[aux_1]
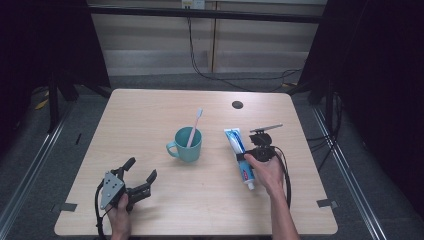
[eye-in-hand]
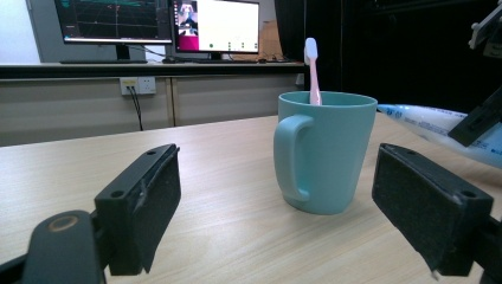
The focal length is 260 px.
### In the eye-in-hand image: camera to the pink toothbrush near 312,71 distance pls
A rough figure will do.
The camera is 27 cm from the pink toothbrush near 312,71.

